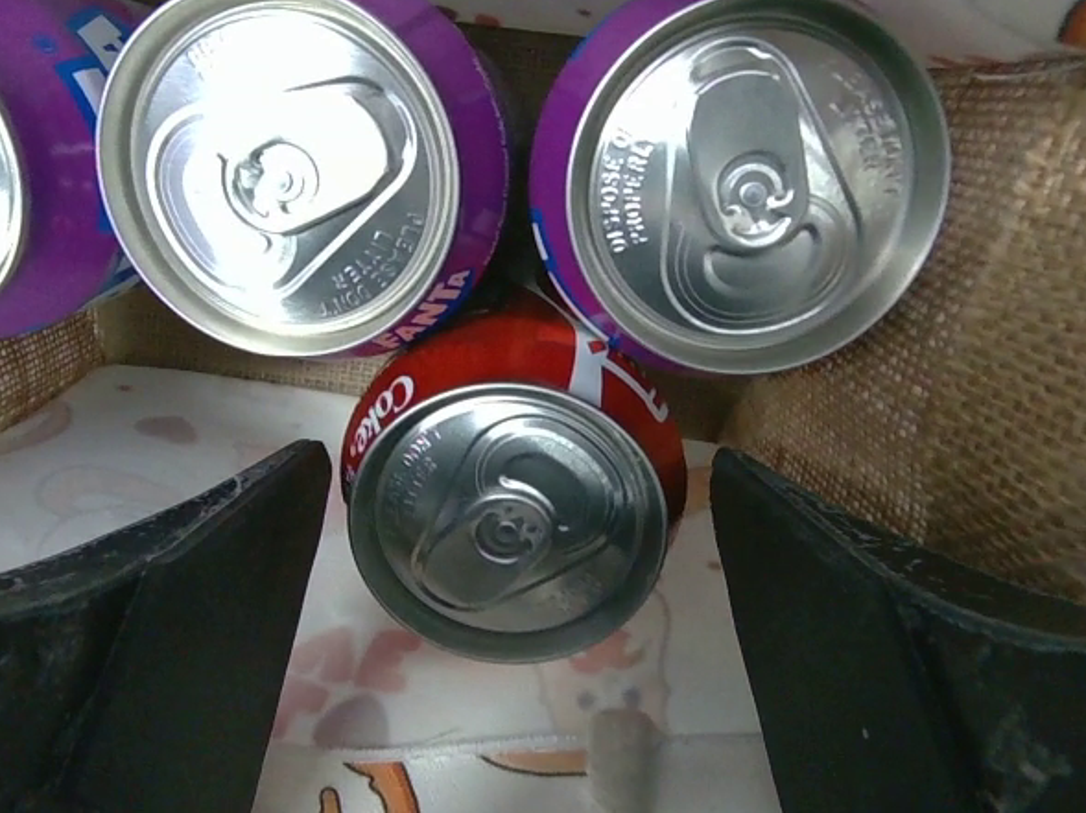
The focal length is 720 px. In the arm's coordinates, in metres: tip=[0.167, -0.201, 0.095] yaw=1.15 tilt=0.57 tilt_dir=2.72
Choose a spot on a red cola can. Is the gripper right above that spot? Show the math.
Red cola can: at (513, 463)
Going straight down, the gripper lands at: (531, 466)
Gap right in the picture ~ -0.002 m
Gap up in the picture ~ 0.014 m
Picture right, in the arm's axes = (cos(yaw), sin(yaw)) = (cos(1.15), sin(1.15)) = (0.408, 0.913)
Picture up, in the arm's axes = (-sin(yaw), cos(yaw)) = (-0.913, 0.408)
Move = gap right * picture right + gap up * picture up = -0.002 * (0.408, 0.913) + 0.014 * (-0.913, 0.408) = (-0.014, 0.004) m
New position = tip + move = (0.167, -0.201) + (-0.014, 0.004) = (0.153, -0.197) m
Distance to move = sqrt((-0.014)**2 + 0.004**2) = 0.015 m
Lined up (within 0.02 m)? 0.015 < 0.02, so yes
